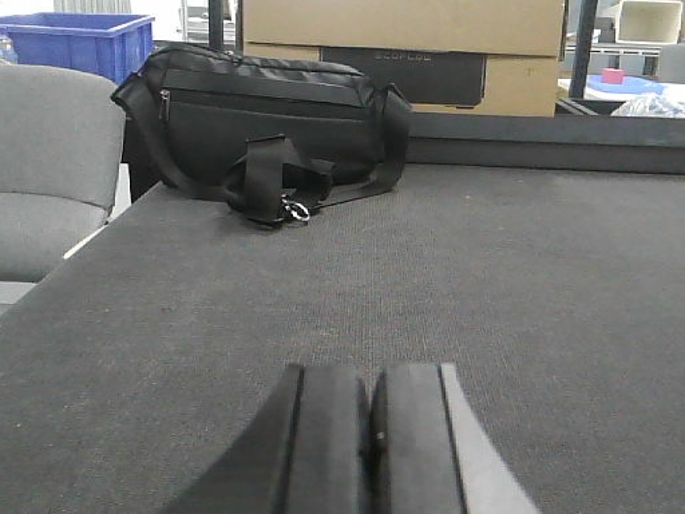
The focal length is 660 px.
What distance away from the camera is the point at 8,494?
0.323m

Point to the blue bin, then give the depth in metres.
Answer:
(63,43), 1.464 metres

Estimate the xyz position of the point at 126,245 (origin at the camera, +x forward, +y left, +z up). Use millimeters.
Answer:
(634, 205, 11)

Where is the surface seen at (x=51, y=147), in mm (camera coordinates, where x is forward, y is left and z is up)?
(1198, 524, 198)

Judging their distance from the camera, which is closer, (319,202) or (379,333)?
(379,333)

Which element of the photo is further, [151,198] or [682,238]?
[151,198]

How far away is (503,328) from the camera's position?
0.484m

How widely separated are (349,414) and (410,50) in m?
0.879

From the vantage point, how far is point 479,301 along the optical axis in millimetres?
526

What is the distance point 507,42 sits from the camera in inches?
35.51

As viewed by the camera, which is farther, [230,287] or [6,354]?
[230,287]

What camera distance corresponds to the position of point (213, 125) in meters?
0.786

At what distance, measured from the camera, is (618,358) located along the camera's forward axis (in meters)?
0.446

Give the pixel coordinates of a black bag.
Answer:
(260, 129)

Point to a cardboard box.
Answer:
[402,20]

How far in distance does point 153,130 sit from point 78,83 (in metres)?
0.503

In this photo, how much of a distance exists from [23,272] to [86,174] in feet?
0.714

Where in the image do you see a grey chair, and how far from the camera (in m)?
(19,157), 1.210 m

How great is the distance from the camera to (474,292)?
0.542 metres

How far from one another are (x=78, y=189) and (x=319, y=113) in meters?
0.598

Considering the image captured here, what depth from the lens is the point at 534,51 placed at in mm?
905
